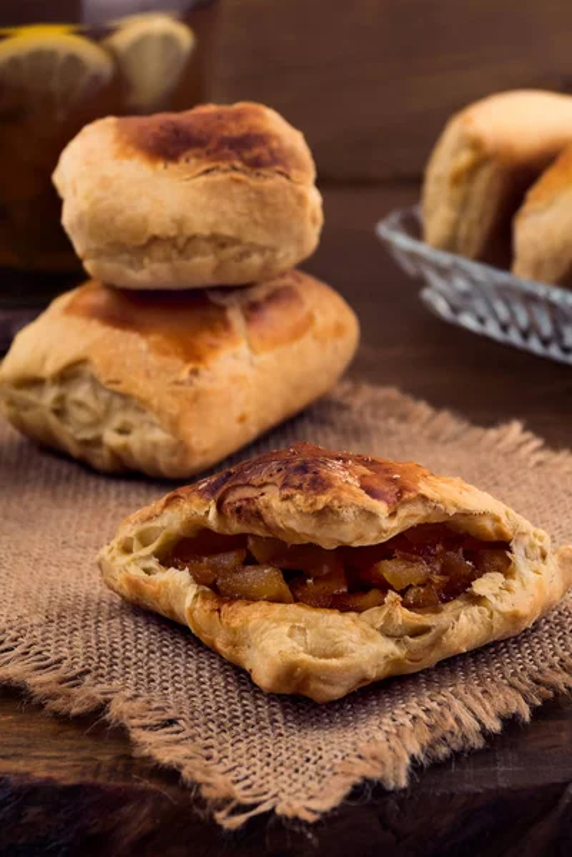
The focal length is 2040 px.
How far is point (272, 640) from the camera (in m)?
0.526
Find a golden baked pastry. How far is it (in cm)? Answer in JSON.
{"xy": [190, 197], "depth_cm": 65.6}
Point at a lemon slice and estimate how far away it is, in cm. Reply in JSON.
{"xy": [150, 57], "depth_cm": 76.9}
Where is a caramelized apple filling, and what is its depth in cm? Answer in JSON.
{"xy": [343, 567], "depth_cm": 54.7}
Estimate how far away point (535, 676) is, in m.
0.542
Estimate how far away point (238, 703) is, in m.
0.534
